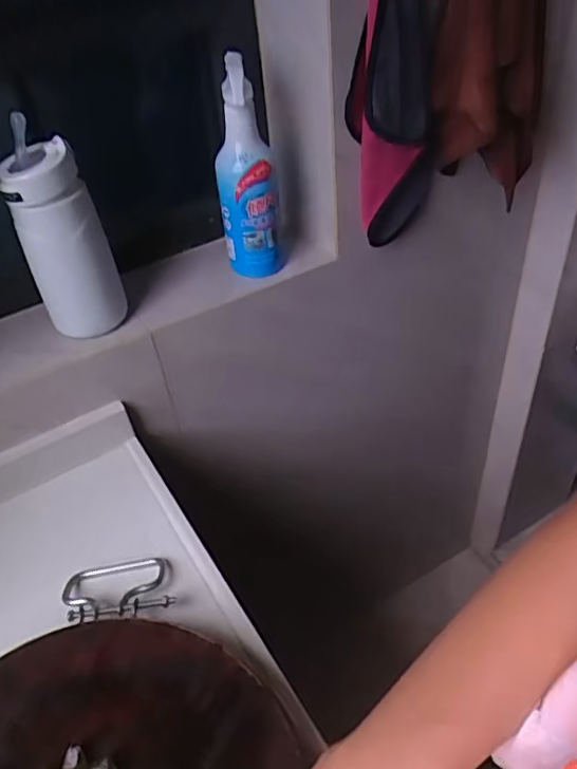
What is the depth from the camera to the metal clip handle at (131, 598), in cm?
53.8
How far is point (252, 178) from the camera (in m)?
0.629
